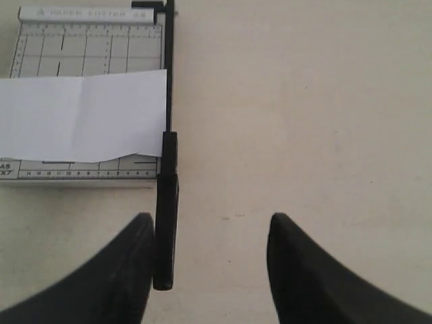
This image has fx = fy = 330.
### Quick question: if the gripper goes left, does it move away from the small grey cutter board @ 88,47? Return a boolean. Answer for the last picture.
false

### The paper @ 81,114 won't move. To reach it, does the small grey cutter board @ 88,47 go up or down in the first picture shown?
down

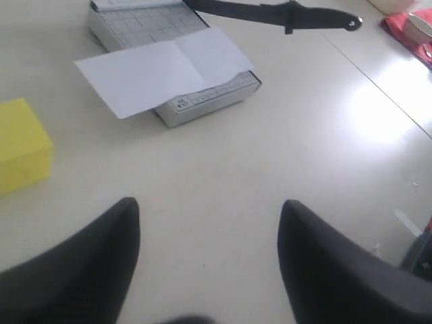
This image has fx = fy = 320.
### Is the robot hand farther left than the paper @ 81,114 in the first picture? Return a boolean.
false

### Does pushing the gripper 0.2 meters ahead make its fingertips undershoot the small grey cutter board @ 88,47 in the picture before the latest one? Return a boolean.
true

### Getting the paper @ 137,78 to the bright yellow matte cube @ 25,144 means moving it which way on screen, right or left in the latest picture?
left

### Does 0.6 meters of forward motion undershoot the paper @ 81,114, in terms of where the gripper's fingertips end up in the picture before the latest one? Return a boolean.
false

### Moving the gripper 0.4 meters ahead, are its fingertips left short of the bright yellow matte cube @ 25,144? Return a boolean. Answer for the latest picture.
false

